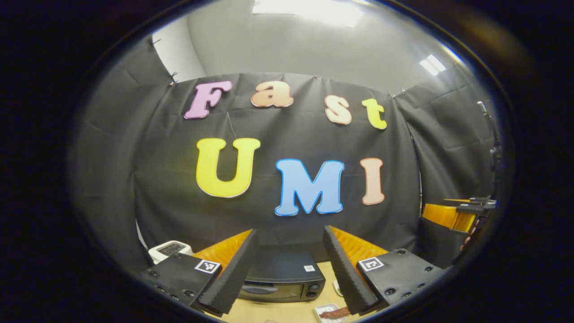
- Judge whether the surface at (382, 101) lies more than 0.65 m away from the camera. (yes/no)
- yes
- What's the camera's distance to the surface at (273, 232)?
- 0.618 m
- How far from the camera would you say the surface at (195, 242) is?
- 0.557 m
